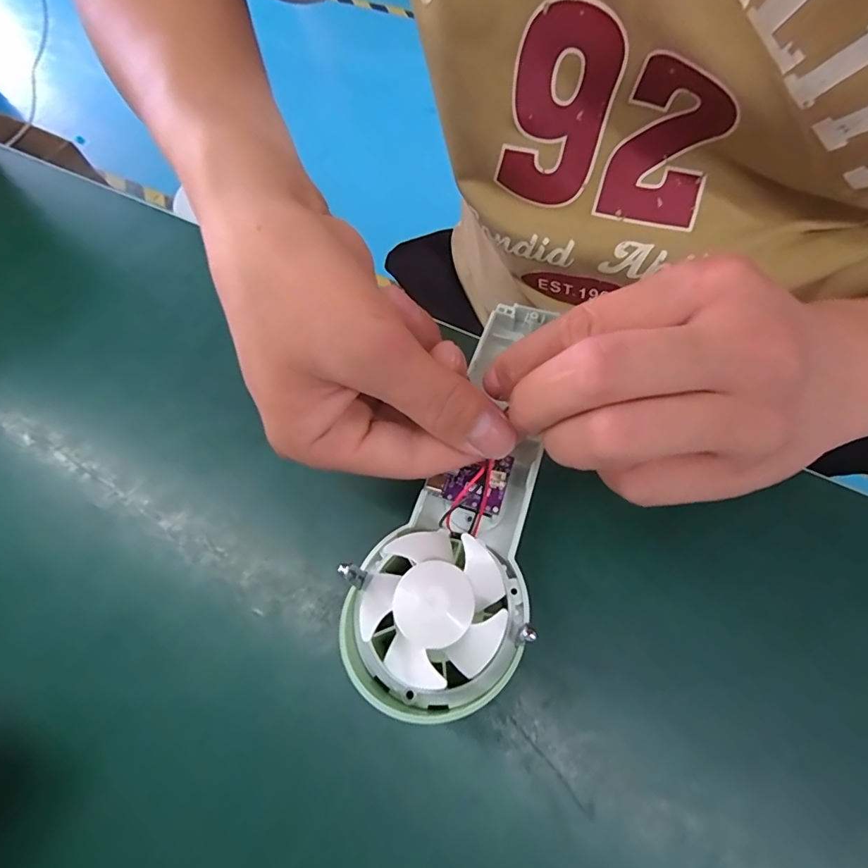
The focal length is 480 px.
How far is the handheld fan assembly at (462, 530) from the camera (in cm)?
19.6
